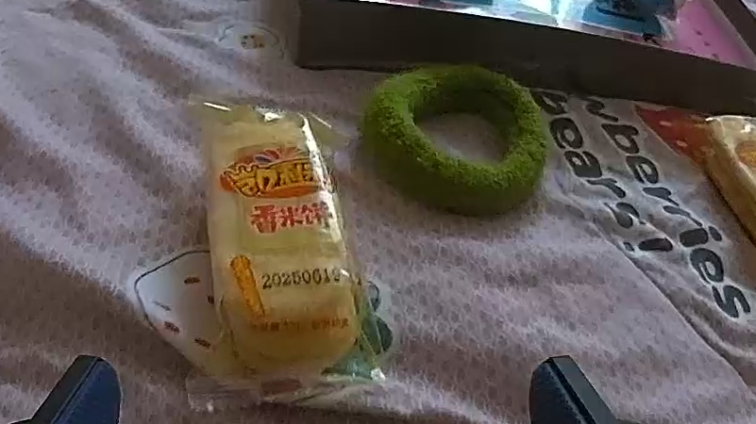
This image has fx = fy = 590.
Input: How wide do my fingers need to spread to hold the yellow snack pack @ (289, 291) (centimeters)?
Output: 3.7
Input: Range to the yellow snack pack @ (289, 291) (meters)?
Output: 0.147
